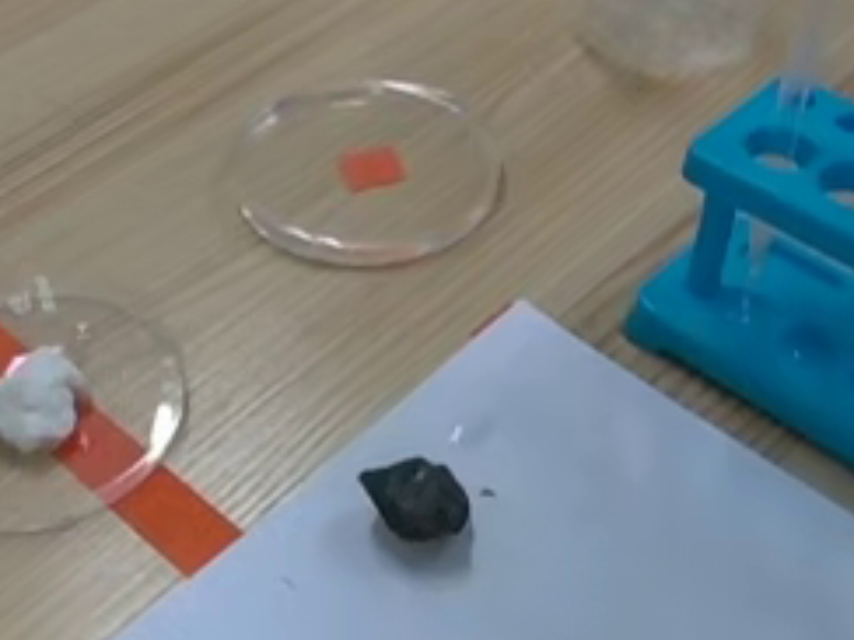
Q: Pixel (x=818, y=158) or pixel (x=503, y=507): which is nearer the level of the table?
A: Pixel (x=503, y=507).
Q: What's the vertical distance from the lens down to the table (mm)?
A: 299mm.
